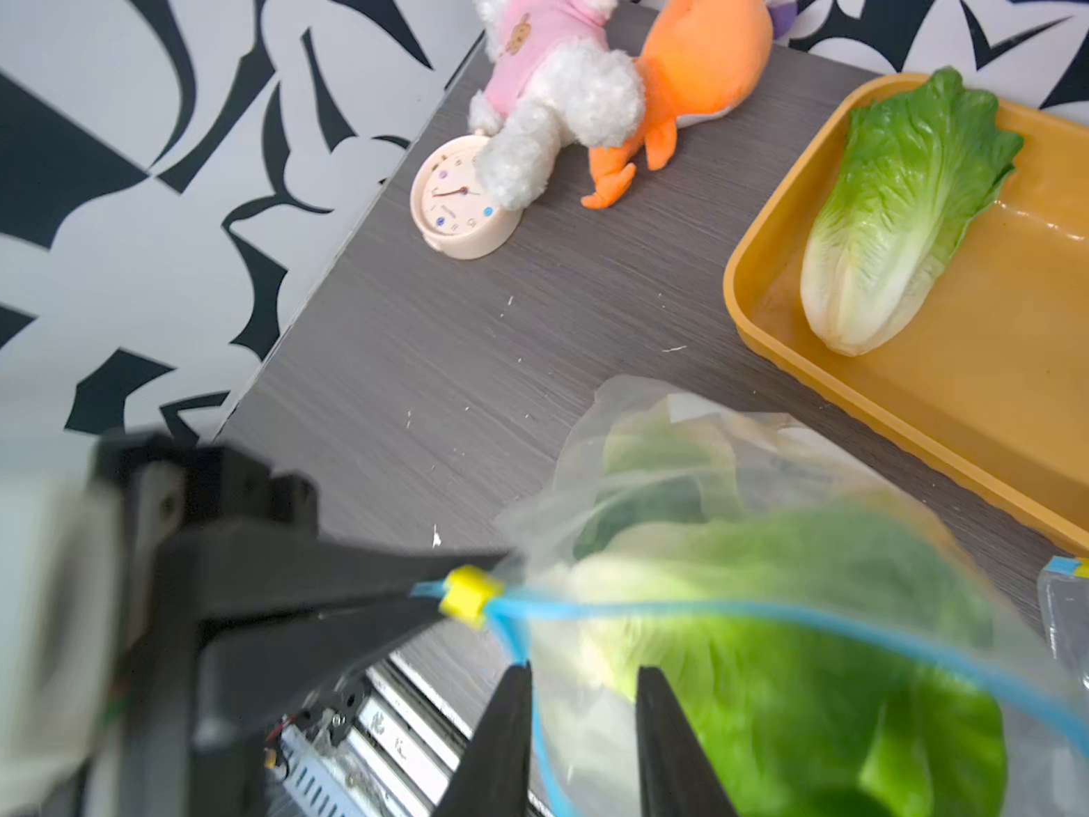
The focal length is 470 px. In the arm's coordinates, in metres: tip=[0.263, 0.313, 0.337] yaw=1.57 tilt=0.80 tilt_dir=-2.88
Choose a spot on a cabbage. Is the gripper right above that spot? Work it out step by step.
Cabbage: at (929, 154)
Spot straight below the gripper: (698, 607)
Gap right in the picture: about 0.177 m
Gap up in the picture: about 0.275 m
Picture right, in the arm's axes = (cos(yaw), sin(yaw)) = (cos(1.57), sin(1.57)) = (0.001, 1.000)
Picture up, in the arm's axes = (-sin(yaw), cos(yaw)) = (-1.000, 0.001)
Move = gap right * picture right + gap up * picture up = 0.177 * (0.001, 1.000) + 0.275 * (-1.000, 0.001) = (-0.275, 0.177) m
Goal = tip + move = (0.263, 0.313) + (-0.275, 0.177) = (-0.012, 0.490) m
Length of the move = sqrt((-0.275)^2 + 0.177^2) = 0.327 m
Lined up (within 0.02 m)? 0.327 >= 0.02, so no
